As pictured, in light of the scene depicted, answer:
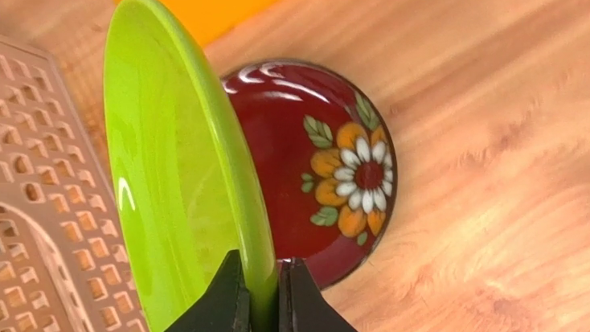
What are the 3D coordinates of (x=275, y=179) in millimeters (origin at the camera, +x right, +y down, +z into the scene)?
(-14, 10, 358)

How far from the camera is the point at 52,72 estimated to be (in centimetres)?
40.6

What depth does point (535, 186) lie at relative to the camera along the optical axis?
1.071ft

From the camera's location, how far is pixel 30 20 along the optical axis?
0.425 metres

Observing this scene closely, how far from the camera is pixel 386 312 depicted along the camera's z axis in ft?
1.121

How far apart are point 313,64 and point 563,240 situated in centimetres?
19.0

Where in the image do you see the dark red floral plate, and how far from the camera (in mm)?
(331, 170), 349 mm

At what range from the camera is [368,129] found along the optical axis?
338 millimetres

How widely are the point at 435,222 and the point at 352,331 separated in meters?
0.263

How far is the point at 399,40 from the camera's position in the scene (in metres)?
0.352

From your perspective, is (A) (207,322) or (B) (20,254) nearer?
(A) (207,322)

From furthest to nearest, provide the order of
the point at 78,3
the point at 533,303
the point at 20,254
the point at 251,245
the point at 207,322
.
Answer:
the point at 78,3, the point at 20,254, the point at 533,303, the point at 251,245, the point at 207,322

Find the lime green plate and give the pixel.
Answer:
(179,170)

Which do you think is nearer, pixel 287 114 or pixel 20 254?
pixel 287 114

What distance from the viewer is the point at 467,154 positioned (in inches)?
13.27

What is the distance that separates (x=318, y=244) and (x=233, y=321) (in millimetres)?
257

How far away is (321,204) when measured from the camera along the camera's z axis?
34.9 centimetres

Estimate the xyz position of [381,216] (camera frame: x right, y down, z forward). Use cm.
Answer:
(5.4, 3.2, 32.9)

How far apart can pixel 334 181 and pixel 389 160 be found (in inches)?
1.56
